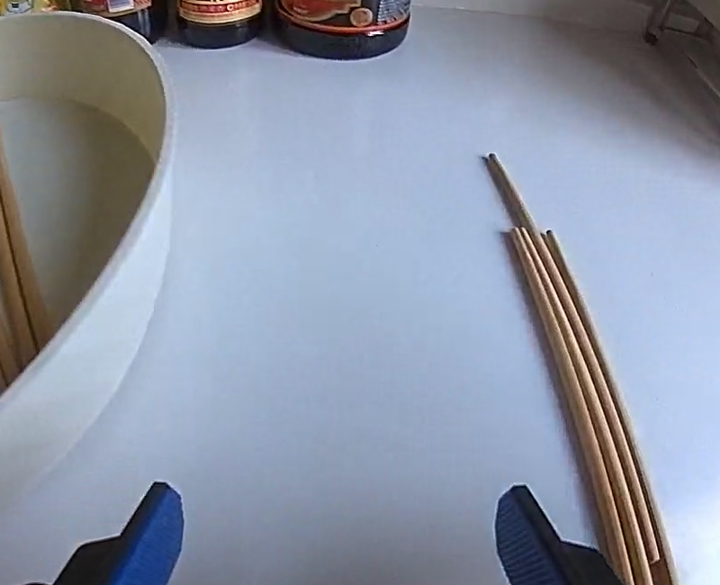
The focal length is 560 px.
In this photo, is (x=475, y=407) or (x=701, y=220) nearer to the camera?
(x=475, y=407)

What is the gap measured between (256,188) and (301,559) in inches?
7.36

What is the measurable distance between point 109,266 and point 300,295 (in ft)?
0.363

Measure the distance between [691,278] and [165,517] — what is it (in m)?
0.314

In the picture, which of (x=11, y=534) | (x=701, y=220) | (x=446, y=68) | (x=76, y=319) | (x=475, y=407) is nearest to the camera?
(x=76, y=319)

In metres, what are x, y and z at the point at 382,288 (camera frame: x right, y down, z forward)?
(0.011, -0.002, 0.258)

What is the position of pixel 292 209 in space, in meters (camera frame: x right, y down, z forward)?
(-0.034, -0.043, 0.280)

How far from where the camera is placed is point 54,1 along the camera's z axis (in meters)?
0.331

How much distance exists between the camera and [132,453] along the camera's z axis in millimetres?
198

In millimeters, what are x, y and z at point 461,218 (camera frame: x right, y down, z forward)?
(54, -40, 291)

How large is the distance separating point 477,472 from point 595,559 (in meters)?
0.131

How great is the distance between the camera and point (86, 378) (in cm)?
16.2

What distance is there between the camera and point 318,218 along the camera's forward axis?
0.914 feet

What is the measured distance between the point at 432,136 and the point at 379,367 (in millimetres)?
163

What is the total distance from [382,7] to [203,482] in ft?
1.022

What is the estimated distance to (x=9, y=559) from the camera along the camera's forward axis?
0.535 ft

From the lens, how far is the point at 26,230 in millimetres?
228

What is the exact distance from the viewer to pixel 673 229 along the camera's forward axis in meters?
0.315

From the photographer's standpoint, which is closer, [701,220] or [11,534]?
[11,534]

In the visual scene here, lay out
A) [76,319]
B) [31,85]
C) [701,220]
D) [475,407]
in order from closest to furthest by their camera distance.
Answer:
[76,319] < [475,407] < [31,85] < [701,220]

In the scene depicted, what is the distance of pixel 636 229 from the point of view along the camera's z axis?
0.309 metres

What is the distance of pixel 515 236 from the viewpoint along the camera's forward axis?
0.286 metres

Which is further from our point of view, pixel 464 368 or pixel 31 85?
pixel 31 85
